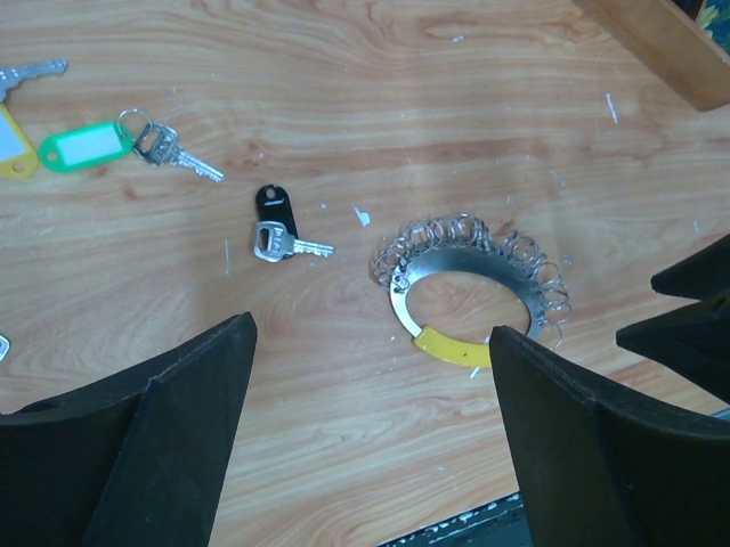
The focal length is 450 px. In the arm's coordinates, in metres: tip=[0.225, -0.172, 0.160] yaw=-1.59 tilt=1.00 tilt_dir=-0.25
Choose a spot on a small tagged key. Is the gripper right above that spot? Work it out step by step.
Small tagged key: at (72, 150)
Going straight down, the gripper lands at: (295, 324)
Offset right in the image ~ -0.131 m
Offset up in the image ~ 0.096 m
Image right, in the arm's axes = (cos(yaw), sin(yaw)) = (cos(-1.59), sin(-1.59)) = (-0.019, -1.000)
Image up, in the arm's axes = (-sin(yaw), cos(yaw)) = (1.000, -0.019)
Move = offset right * image right + offset up * image up = -0.131 * (-0.019, -1.000) + 0.096 * (1.000, -0.019) = (0.098, 0.129) m
Target = tip + move = (0.225, -0.172) + (0.098, 0.129) = (0.323, -0.043) m
Distance to move = sqrt(0.098**2 + 0.129**2) = 0.162 m
Lined up (within 0.02 m)? 0.162 >= 0.02, so no
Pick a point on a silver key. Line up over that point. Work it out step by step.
Silver key: at (275, 244)
Going straight down, the gripper lands at: (295, 324)
Offset right in the image ~ -0.016 m
Offset up in the image ~ 0.050 m
Image right, in the arm's axes = (cos(yaw), sin(yaw)) = (cos(-1.59), sin(-1.59)) = (-0.019, -1.000)
Image up, in the arm's axes = (-sin(yaw), cos(yaw)) = (1.000, -0.019)
Move = offset right * image right + offset up * image up = -0.016 * (-0.019, -1.000) + 0.050 * (1.000, -0.019) = (0.050, 0.015) m
Target = tip + move = (0.225, -0.172) + (0.050, 0.015) = (0.275, -0.157) m
Distance to move = sqrt(0.050**2 + 0.015**2) = 0.052 m
Already lined up (within 0.02 m)? 0.052 >= 0.02, so no
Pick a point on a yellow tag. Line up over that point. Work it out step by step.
Yellow tag: at (18, 158)
Going straight down, the gripper lands at: (295, 324)
Offset right in the image ~ -0.157 m
Offset up in the image ~ 0.088 m
Image right, in the arm's axes = (cos(yaw), sin(yaw)) = (cos(-1.59), sin(-1.59)) = (-0.019, -1.000)
Image up, in the arm's axes = (-sin(yaw), cos(yaw)) = (1.000, -0.019)
Move = offset right * image right + offset up * image up = -0.157 * (-0.019, -1.000) + 0.088 * (1.000, -0.019) = (0.091, 0.155) m
Target = tip + move = (0.225, -0.172) + (0.091, 0.155) = (0.316, -0.017) m
Distance to move = sqrt(0.091**2 + 0.155**2) = 0.180 m
Already lined up (within 0.02 m)? 0.180 >= 0.02, so no
